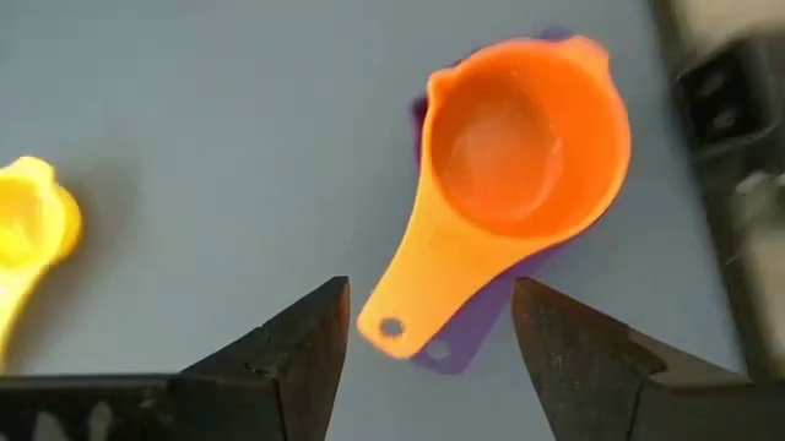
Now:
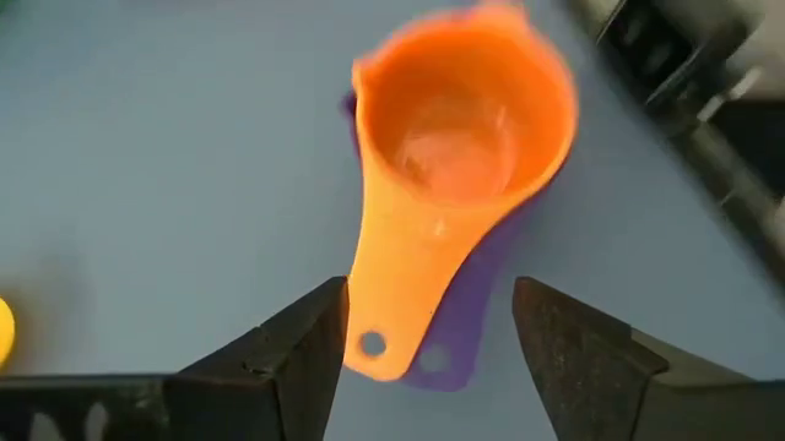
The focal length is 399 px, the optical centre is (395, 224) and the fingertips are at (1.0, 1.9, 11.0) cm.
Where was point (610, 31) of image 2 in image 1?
[693, 74]
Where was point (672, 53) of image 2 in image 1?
[737, 120]
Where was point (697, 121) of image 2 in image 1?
[733, 191]
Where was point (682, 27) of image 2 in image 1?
[760, 95]
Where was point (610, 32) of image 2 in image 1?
[692, 76]
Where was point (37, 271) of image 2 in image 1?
[97, 168]
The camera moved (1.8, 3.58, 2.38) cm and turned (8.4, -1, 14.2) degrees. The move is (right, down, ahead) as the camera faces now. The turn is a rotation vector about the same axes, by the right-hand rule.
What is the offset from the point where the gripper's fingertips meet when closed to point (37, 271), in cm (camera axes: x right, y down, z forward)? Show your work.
Same point in image 1: (97, 168)
Lens distortion: small
Corrected for the turn = (97, 168) rotated by (-8.4, 1, -14.2) degrees = (109, 300)
Parallax in x = 109 - 37 = 72 px
Pixels from centre = 109 - 395 = -286 px
Depth = (focal length * move right - pixels from centre * move ahead) / parallax = (399 * 1.8 - (-286) * 2.38) / 72 = (718.2 - (-680.68)) / 72 = 1398.88 / 72 = 19.4 cm
Right of the camera: about -17.7 cm
Down from the camera: about 2.3 cm
Offset = (right, down, depth) - fingertips = (-17.7, 2.3, 19.4) - (1.0, 1.9, 11.0) = (-18.7, 0.4, 8.4) cm
Between the fingers? no
